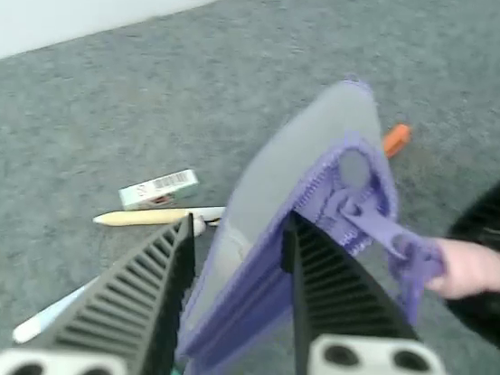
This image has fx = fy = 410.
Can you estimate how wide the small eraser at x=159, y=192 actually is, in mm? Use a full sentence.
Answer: The estimated width of the small eraser at x=159, y=192 is 22 mm.
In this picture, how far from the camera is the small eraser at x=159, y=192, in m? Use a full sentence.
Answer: Relative to the camera, the small eraser at x=159, y=192 sits at a depth of 0.315 m.
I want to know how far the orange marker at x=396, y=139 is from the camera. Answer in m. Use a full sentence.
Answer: From the viewpoint of this photo, the orange marker at x=396, y=139 is 0.368 m away.
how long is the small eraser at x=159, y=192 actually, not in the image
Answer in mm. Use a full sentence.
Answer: At its longest, the small eraser at x=159, y=192 measures roughly 60 mm.
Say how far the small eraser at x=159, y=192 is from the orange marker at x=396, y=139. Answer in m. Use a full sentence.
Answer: The small eraser at x=159, y=192 and the orange marker at x=396, y=139 sit about 0.215 m from each other.
